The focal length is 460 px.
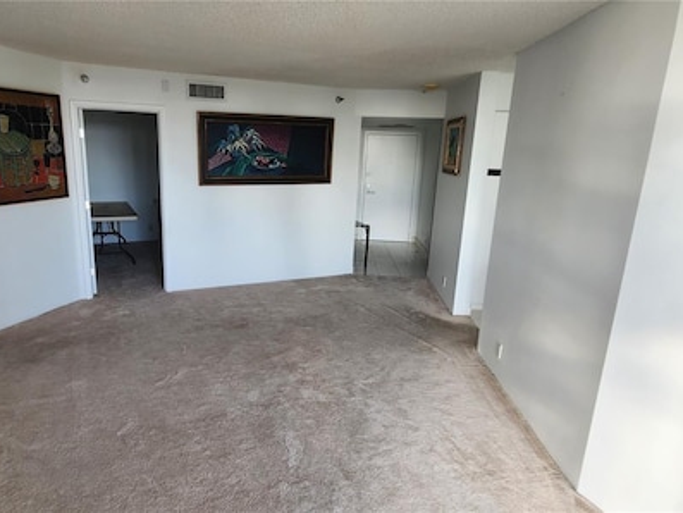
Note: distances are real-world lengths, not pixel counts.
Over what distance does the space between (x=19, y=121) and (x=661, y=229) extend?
4173 mm

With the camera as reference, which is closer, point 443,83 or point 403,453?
point 403,453

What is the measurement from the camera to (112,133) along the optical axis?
6321mm

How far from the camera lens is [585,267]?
2305 millimetres

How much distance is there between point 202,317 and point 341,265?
2.16 m

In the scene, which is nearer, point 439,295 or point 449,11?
point 449,11

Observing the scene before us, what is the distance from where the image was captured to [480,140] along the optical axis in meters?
4.28

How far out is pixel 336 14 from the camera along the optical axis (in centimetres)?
242

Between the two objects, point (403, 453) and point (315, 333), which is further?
point (315, 333)

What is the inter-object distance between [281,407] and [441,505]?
1047 millimetres

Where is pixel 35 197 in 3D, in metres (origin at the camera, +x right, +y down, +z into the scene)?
(-2.61, -0.50, 3.65)

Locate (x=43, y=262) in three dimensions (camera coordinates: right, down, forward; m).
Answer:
(-2.66, 0.05, 3.85)

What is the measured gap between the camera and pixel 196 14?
2404 mm

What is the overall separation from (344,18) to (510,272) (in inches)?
73.9

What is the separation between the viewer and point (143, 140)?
6.52 metres

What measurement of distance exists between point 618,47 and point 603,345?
1277 mm

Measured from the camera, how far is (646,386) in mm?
2025

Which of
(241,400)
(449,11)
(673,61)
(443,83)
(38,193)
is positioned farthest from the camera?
(443,83)

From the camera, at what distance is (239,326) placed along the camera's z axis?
394 centimetres

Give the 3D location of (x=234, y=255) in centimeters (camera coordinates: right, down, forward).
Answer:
(-121, -1, 505)

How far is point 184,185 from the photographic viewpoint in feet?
15.1

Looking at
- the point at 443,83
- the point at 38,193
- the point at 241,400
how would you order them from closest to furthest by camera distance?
the point at 241,400 < the point at 38,193 < the point at 443,83

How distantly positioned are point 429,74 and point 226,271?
9.28 ft
